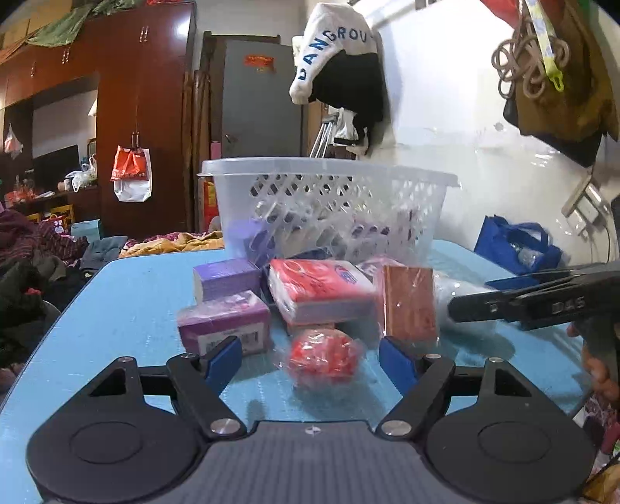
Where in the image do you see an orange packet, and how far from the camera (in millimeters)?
(409, 307), 188 millimeters

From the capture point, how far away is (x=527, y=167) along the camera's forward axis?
0.60m

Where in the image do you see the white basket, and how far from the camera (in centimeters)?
(329, 206), 27.3 centimeters

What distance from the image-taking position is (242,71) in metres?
2.08

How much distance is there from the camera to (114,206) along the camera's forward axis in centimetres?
191.7

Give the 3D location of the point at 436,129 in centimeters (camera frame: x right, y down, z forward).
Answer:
(48.3, -56.0, 93.3)

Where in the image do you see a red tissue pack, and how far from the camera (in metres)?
[321,290], 0.198 metres

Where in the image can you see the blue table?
(128, 309)

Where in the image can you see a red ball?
(321,354)

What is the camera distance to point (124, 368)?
79 millimetres

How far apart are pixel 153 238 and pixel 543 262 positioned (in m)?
1.40

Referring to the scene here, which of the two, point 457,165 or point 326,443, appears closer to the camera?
point 326,443

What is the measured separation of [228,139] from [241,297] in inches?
99.60

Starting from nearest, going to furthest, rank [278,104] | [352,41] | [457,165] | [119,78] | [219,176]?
[219,176]
[457,165]
[352,41]
[119,78]
[278,104]

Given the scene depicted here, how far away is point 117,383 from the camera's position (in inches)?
2.93

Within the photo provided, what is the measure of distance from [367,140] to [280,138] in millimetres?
1379

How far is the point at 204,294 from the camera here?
0.22 meters

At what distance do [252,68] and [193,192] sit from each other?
1263 millimetres

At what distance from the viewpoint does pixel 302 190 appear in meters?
0.26

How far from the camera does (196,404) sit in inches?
2.69

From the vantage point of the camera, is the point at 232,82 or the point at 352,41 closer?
the point at 352,41

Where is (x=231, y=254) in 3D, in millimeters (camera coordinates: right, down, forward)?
(-82, -21, 294)
